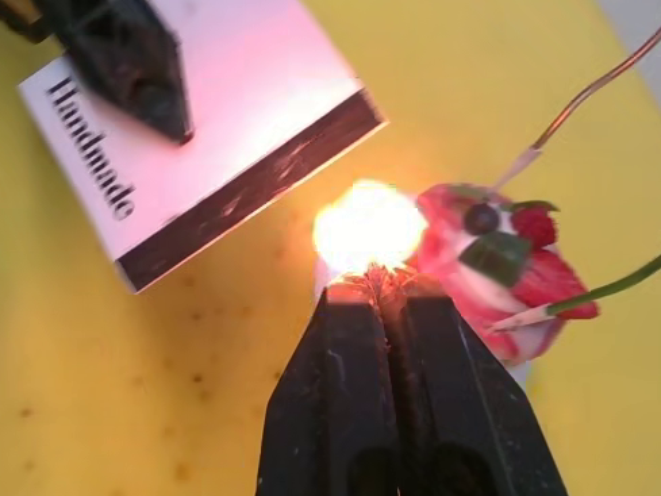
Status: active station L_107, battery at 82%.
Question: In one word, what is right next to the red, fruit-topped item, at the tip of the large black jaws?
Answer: Flame

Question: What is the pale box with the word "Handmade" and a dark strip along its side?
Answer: It is a matchbox.

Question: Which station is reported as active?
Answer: The active station is L_107.

Question: Could you estimate how far the cake at column 502, row 260 is from the camera? Reply in plain English.
Answer: Looking through the camera, the cake at column 502, row 260 is about 17.1 cm away.

Question: From the camera's point of view, is the spot at pixel column 3, row 11 more than 9 cm away? Yes or no?
Answer: yes

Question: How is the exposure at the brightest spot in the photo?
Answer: Overexposed and washed out

Question: distance from the cake at column 502, row 260 to the spot at pixel column 277, row 92? Reply in plain English.
Answer: The cake at column 502, row 260 and the spot at pixel column 277, row 92 sit about 8.9 cm from each other.

